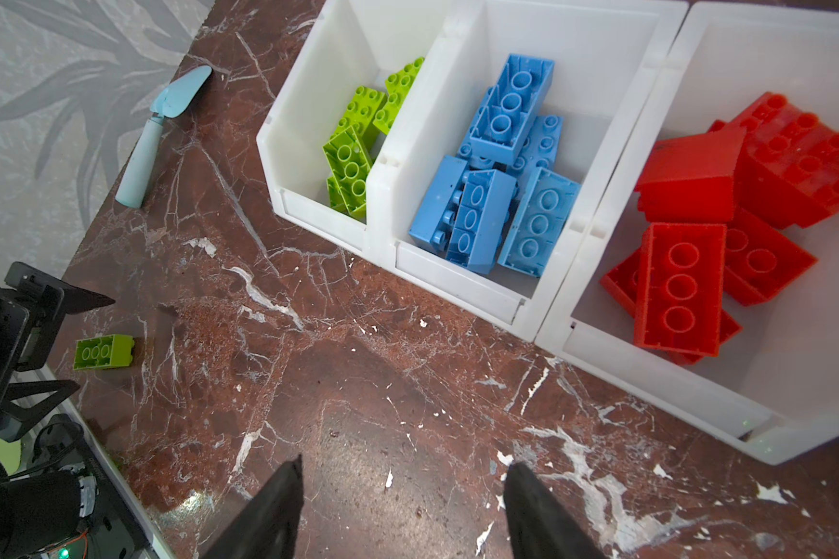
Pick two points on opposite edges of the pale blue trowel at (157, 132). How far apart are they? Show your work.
Physical size ≈ 18.3 cm
Edges: (120, 203), (190, 71)
Size in the image = sqrt((190 - 120)^2 + (203 - 71)^2) = 149 px
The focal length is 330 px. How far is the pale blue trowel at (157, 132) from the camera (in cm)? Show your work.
Distance = focal length * physical size / size in the image = 330 * 18.3 / 149 = 40.5 cm
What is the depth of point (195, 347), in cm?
34.2
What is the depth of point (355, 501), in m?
0.254
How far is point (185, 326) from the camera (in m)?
0.353
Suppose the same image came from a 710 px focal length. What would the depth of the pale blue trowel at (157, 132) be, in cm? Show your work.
Distance = focal length * physical size / size in the image = 710 * 18.3 / 149 = 87.2 cm
